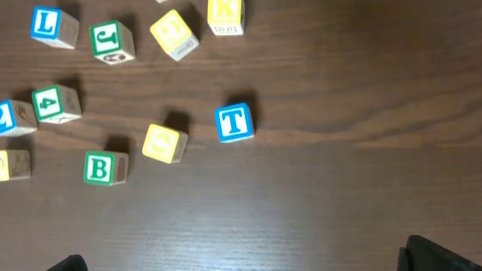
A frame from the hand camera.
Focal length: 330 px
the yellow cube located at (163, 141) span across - 0.037 m.
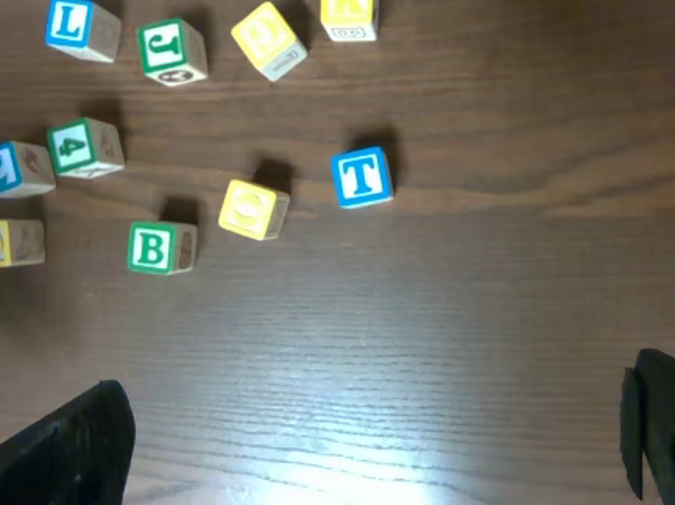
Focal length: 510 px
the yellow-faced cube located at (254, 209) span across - 0.039 m.
